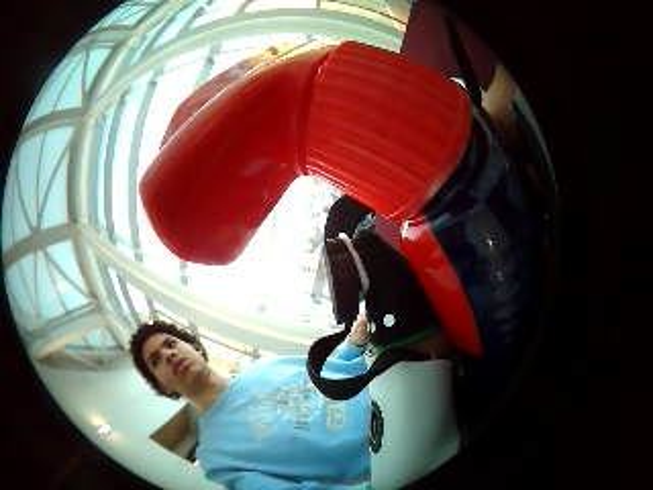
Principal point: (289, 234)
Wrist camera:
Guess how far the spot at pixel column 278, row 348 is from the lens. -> 115.2 cm.
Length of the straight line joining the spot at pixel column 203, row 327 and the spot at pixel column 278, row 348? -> 77.1 cm.
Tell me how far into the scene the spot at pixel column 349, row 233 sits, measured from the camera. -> 80.8 cm.
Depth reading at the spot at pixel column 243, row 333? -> 120.5 cm.
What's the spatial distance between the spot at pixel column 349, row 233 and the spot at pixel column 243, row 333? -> 120.1 cm.
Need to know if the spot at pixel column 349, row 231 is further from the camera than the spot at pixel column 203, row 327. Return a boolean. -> False
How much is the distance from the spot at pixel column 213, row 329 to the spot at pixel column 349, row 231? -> 146.8 cm.
